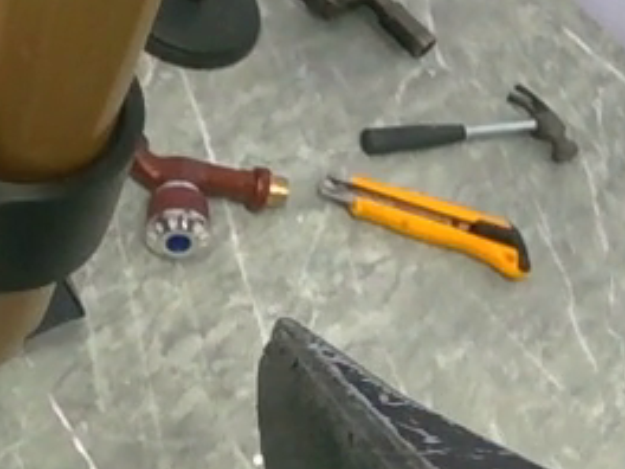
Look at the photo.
Is the distance from the camera to pixel [562, 361] smaller than the distance from the camera to pixel [60, 304]? True or false?
=> False
Is the distance from the camera to pixel [308, 448] smaller than the distance from the camera to pixel [602, 136]? True or false?
=> True
I want to know how far pixel [583, 465] is from the camera. Use a full sentence.
=> The estimated depth of pixel [583, 465] from the camera is 64.8 cm.
Pixel [503, 261] and pixel [602, 136]: distance? Use a full sentence.
=> Between pixel [503, 261] and pixel [602, 136], the distance is 19.0 cm.
what's the real distance pixel [583, 465] to pixel [372, 332]
Use a full sentence.
=> The segment joining pixel [583, 465] and pixel [372, 332] has a length of 14.0 cm.
